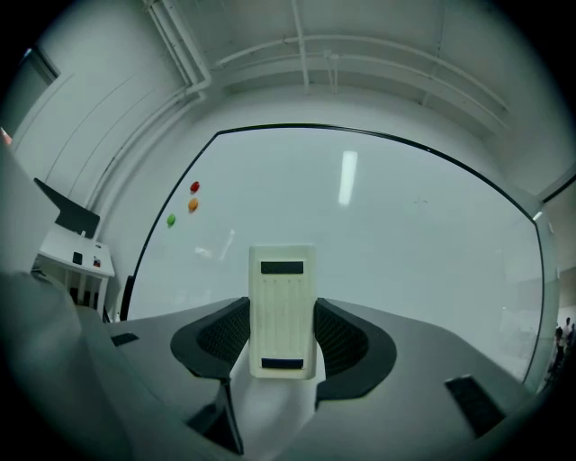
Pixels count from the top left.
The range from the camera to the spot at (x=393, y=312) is 127 millimetres.
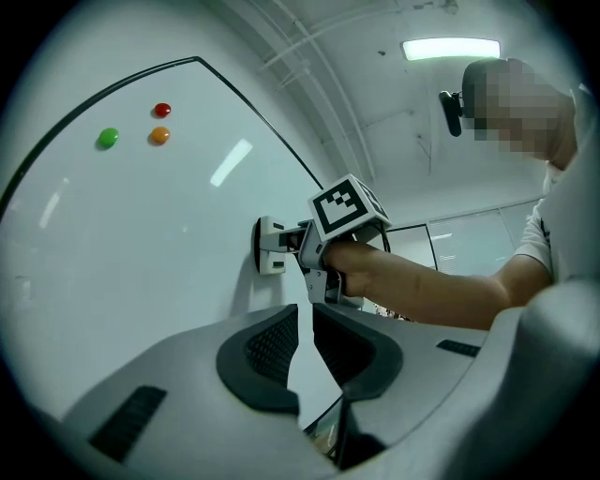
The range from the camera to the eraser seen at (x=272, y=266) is 251 millimetres.
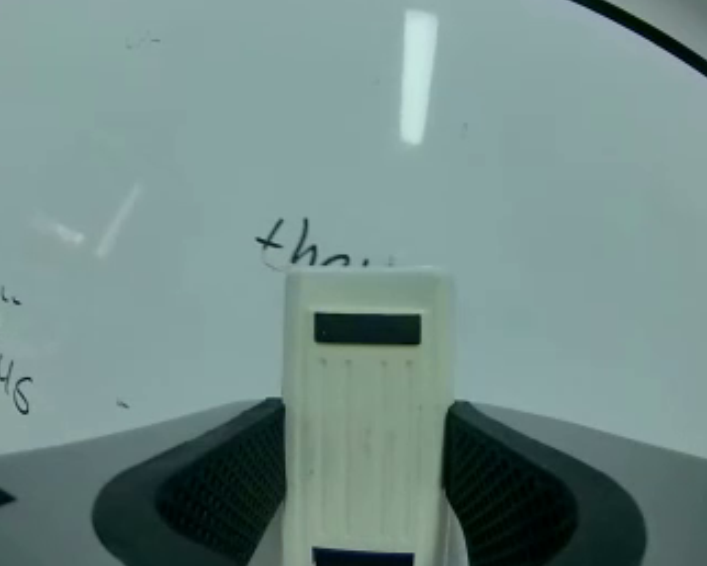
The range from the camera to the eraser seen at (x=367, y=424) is 95 millimetres.
